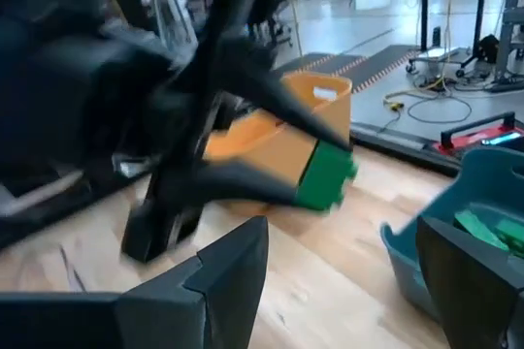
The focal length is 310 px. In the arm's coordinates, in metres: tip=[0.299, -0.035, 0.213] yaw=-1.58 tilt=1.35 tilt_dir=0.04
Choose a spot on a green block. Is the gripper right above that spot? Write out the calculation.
Green block: at (331, 169)
Spot straight below the gripper: below the picture
Offset right in the picture: about -0.001 m
Offset up in the picture: about 0.050 m
Picture right, in the arm's axes = (cos(yaw), sin(yaw)) = (cos(-1.58), sin(-1.58)) = (-0.009, -1.000)
Picture up, in the arm's axes = (-sin(yaw), cos(yaw)) = (1.000, -0.009)
Move = offset right * picture right + offset up * picture up = -0.001 * (-0.009, -1.000) + 0.050 * (1.000, -0.009) = (0.050, 0.001) m
Goal = tip + move = (0.299, -0.035) + (0.050, 0.001) = (0.349, -0.034) m
Length of the move = sqrt(0.050^2 + 0.001^2) = 0.050 m
Lined up (within 0.02 m)? 0.050 >= 0.02, so no
